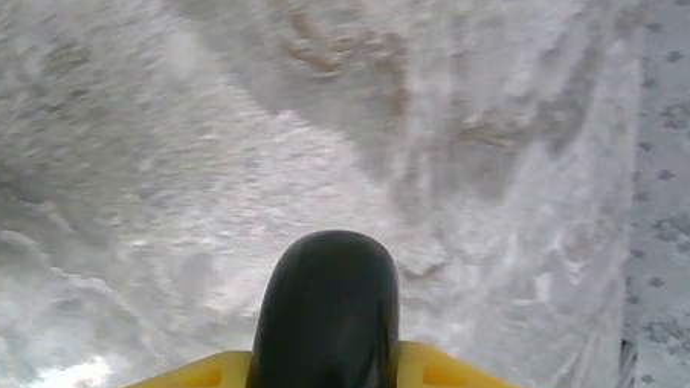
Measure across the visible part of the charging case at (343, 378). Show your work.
Physical size ~ 1.9 cm
Opposite edges: (249, 375), (394, 380)
Size in pixels = sqrt((394 - 249)**2 + (380 - 375)**2) = 145 px
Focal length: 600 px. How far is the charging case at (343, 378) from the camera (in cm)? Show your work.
Depth = focal length * physical size / size in pixels = 600 * 1.9 / 145 = 7.9 cm
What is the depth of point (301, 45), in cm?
17.3
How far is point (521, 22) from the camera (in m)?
0.29
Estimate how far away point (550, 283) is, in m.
0.38
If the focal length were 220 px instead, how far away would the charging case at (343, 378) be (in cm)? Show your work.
Depth = focal length * physical size / size in pixels = 220 * 1.9 / 145 = 2.9 cm
